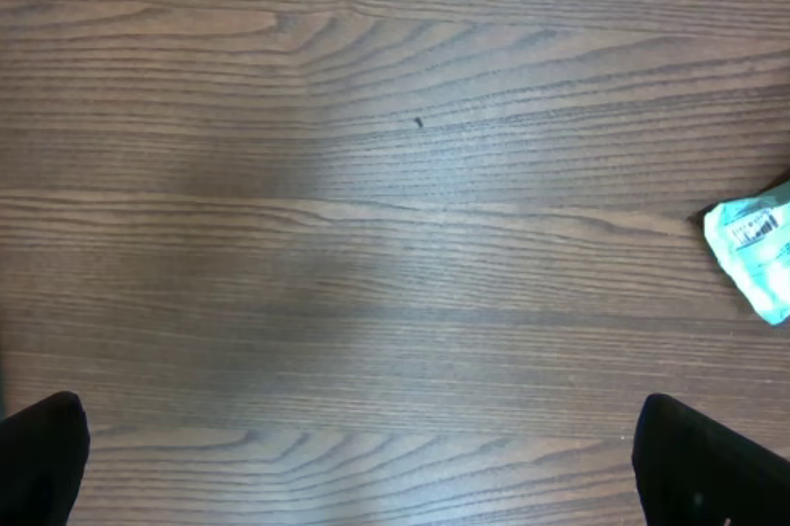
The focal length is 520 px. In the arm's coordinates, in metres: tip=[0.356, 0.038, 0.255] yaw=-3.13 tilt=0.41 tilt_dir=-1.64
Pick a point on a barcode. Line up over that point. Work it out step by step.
Barcode: at (753, 227)
Going straight down, the gripper lands at: (338, 267)
Error right in the image: about 0.273 m
Error up in the image: about 0.031 m
Image right, in the arm's axes = (cos(yaw), sin(yaw)) = (cos(-3.13), sin(-3.13)) = (-1.000, -0.012)
Image up, in the arm's axes = (-sin(yaw), cos(yaw)) = (0.012, -1.000)
Move = error right * image right + error up * image up = 0.273 * (-1.000, -0.012) + 0.031 * (0.012, -1.000) = (-0.273, -0.034) m
Goal = tip + move = (0.356, 0.038) + (-0.273, -0.034) = (0.083, 0.004) m
Length of the move = sqrt((-0.273)^2 + (-0.034)^2) = 0.275 m
Already lined up (within 0.02 m)? 0.275 >= 0.02, so no
